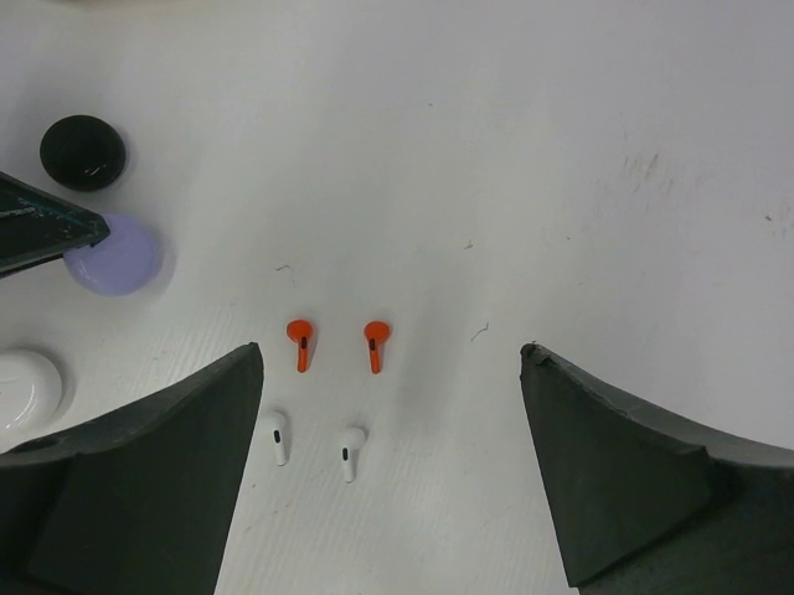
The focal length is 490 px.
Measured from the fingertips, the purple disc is 21 cm away.
